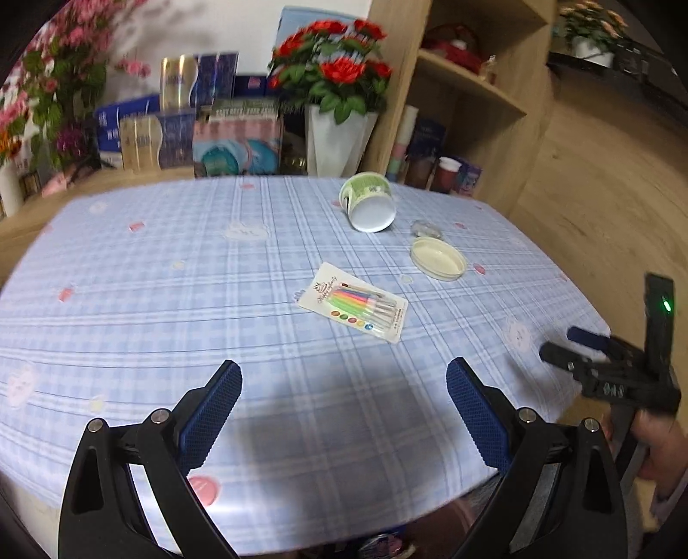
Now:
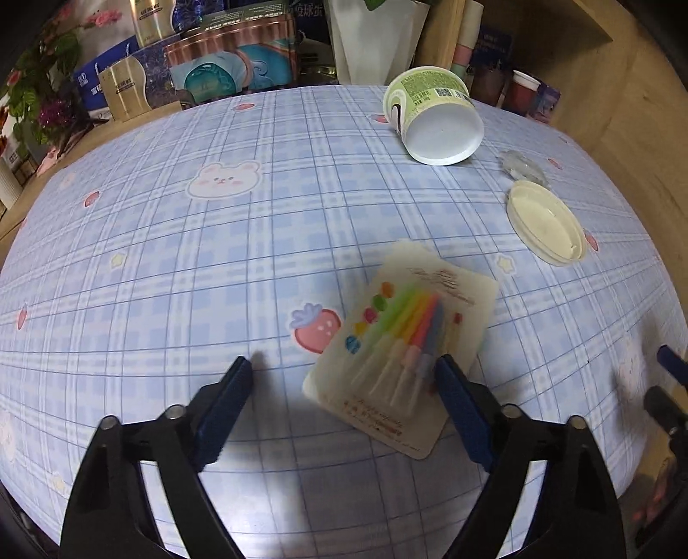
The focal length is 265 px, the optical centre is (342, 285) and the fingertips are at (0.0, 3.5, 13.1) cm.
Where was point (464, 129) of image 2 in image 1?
[385, 210]
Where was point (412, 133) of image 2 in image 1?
[354, 214]
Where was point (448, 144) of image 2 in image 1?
[375, 220]
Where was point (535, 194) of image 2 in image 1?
[431, 244]
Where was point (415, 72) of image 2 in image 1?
[358, 177]
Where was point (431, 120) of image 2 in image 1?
[365, 206]
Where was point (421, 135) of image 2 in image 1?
[359, 215]
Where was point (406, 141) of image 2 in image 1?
[351, 218]
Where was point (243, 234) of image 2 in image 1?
[264, 259]
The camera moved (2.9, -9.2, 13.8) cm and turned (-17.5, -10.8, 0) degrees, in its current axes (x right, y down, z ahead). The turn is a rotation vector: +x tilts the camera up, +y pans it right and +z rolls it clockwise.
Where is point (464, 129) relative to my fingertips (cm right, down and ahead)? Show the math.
Same point in image 1: (385, 210)
Lens distortion: too large to triangulate
Depth by eye ≈ 17.2 cm
Right of the camera ≈ 10.0 cm
Down from the camera ≈ -12.8 cm
From the fingertips = (right, down, depth) - fingertips = (10.0, -12.8, 17.2) - (0.0, 3.5, 13.1) = (10.0, -16.3, 4.1) cm
Between the fingers? no
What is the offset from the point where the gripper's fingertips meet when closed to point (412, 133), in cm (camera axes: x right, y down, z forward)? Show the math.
Same point in image 1: (354, 214)
Lens distortion: too large to triangulate
Depth by eye ≈ 18.3 cm
Right of the camera ≈ 5.7 cm
Down from the camera ≈ -12.3 cm
From the fingertips = (right, down, depth) - fingertips = (5.7, -12.3, 18.3) - (0.0, 3.5, 13.1) = (5.7, -15.8, 5.2) cm
Between the fingers? no
